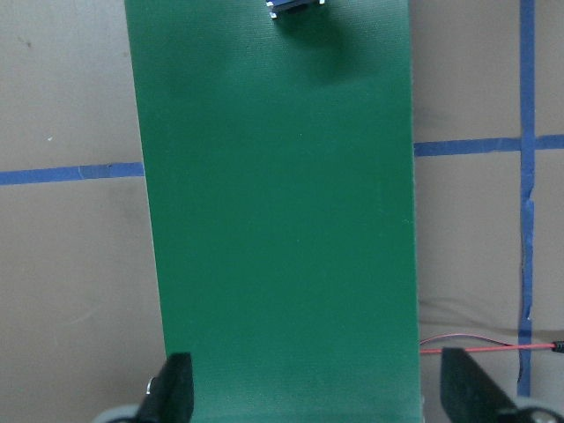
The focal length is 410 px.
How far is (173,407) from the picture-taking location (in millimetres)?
121

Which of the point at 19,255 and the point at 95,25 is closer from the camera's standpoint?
the point at 95,25

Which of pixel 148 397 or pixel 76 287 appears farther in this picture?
pixel 76 287

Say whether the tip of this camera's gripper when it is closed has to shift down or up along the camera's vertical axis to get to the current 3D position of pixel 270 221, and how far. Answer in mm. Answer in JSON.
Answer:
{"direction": "up", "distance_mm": 52}

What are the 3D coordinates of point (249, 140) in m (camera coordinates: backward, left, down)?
(-0.224, 0.019, -0.039)

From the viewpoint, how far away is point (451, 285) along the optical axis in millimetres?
304

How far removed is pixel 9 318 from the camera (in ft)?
1.05

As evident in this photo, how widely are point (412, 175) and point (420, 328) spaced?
144 millimetres

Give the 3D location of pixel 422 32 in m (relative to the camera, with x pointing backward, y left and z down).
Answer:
(-0.280, -0.095, -0.123)

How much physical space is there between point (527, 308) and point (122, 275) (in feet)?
1.00

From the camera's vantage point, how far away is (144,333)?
318 millimetres

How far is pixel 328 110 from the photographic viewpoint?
0.22m

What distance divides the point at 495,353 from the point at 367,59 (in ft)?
0.79

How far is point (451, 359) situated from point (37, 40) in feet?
1.07

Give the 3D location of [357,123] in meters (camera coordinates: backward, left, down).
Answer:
(-0.220, -0.039, -0.047)

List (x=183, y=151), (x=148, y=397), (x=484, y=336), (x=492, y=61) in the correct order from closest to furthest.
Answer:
(x=148, y=397), (x=183, y=151), (x=492, y=61), (x=484, y=336)

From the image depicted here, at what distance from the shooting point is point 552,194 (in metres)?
0.29

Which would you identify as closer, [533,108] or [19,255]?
[533,108]

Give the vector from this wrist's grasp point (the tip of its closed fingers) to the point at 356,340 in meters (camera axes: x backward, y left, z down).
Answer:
(-0.077, -0.030, 0.017)

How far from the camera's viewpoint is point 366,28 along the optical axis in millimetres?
213

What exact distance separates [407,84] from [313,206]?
0.08 meters

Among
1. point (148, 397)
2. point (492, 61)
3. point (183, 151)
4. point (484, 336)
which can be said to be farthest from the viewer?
point (484, 336)

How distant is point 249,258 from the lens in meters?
0.23

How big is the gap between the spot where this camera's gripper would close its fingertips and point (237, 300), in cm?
8.6

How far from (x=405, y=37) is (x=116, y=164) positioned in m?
0.21

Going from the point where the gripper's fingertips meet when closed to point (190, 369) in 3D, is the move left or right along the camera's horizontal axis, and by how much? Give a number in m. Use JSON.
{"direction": "left", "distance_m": 0.044}

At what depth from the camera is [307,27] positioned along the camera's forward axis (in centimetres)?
21.5
